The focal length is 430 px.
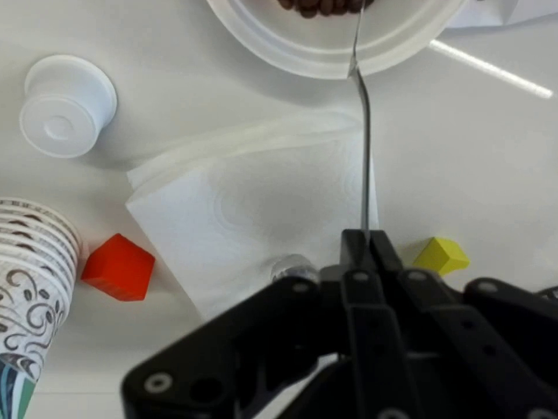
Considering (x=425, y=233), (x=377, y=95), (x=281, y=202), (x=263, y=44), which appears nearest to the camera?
(x=263, y=44)

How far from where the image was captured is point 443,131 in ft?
1.107

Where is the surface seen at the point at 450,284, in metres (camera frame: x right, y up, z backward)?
(0.190, -0.083, -0.471)

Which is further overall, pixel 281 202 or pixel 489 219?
pixel 489 219

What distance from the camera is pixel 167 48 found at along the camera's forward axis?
0.847ft

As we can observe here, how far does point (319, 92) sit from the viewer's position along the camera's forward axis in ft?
0.968

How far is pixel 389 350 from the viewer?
8.8cm

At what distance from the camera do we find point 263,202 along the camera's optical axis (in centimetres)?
32.9

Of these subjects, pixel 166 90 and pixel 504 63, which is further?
pixel 504 63

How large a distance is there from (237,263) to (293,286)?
10.03 inches

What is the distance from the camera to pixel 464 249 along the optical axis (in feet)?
1.429

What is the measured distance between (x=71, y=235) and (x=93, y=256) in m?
0.027

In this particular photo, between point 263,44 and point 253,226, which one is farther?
point 253,226

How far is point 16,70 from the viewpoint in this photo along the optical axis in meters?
0.249

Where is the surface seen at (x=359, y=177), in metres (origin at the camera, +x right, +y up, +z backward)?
(0.060, 0.024, -0.315)

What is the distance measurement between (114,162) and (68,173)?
32 millimetres

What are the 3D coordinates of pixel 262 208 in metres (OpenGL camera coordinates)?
(-0.013, 0.001, -0.333)

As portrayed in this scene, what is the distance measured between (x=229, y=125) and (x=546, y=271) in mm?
418

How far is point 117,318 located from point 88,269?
0.087m

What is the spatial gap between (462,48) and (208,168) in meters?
0.196

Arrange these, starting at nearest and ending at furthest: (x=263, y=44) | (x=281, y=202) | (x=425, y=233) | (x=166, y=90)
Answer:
(x=263, y=44), (x=166, y=90), (x=281, y=202), (x=425, y=233)

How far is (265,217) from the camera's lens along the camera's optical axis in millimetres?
342

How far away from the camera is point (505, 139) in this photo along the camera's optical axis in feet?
1.165
